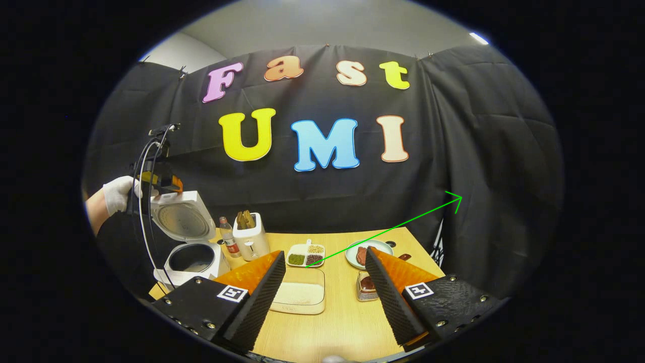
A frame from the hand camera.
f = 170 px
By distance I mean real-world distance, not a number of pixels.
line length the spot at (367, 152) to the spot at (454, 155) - 0.554 meters
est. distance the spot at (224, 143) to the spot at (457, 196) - 1.361 meters
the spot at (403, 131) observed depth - 0.831 meters
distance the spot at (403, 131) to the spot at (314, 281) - 0.969 meters
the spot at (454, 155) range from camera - 0.713 meters
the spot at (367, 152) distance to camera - 0.848 meters
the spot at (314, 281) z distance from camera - 0.475 meters
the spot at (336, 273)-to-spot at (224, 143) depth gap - 0.229 meters
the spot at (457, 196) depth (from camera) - 0.689 meters
